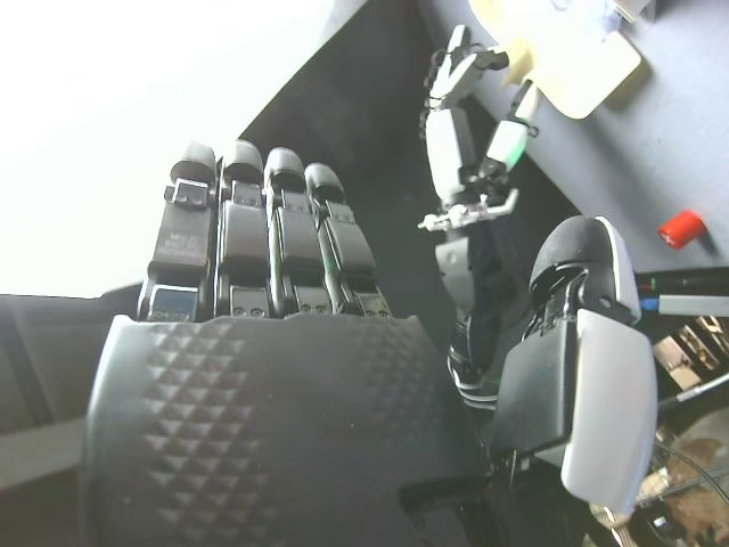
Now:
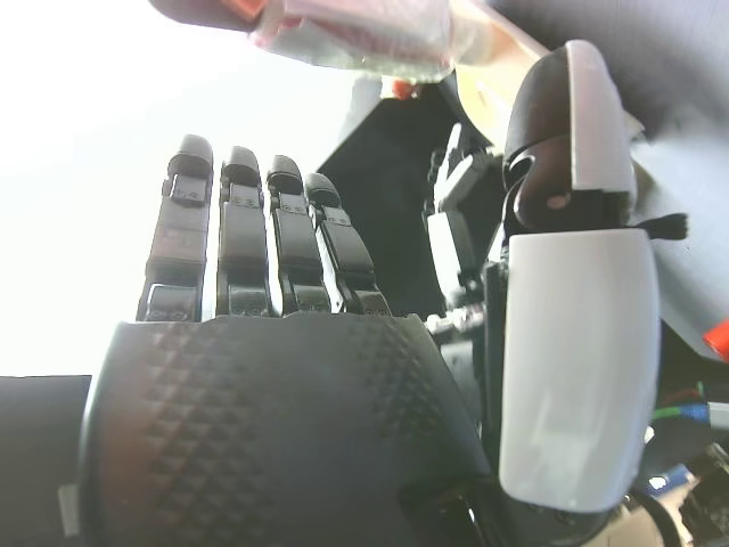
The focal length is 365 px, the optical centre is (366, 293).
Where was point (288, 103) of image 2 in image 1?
out of view
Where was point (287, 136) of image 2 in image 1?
[265, 30]
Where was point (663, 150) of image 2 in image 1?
[666, 29]
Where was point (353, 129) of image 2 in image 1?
[333, 31]
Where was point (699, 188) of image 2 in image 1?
[693, 65]
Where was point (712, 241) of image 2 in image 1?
[690, 124]
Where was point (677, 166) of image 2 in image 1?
[676, 45]
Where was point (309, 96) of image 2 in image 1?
out of view
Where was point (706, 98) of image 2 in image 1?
out of view
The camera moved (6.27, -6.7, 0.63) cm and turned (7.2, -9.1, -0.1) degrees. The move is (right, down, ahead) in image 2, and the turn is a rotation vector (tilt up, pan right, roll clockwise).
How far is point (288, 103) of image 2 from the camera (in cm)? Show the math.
Same point in image 1: out of view, so can't triangulate
Depth by eye ≈ 53.1 cm
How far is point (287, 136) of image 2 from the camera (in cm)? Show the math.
Same point in image 1: (265, 30)
Lens distortion: too large to triangulate
Depth by eye ≈ 55.6 cm
